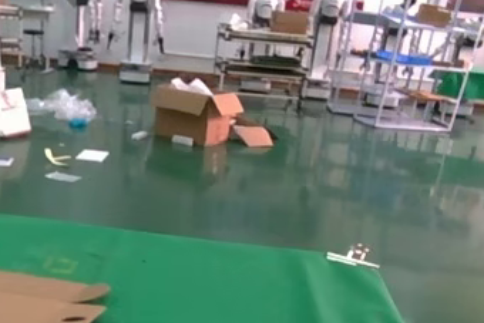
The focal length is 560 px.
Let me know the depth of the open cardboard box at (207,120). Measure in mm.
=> The camera is 4356 millimeters from the open cardboard box at (207,120).
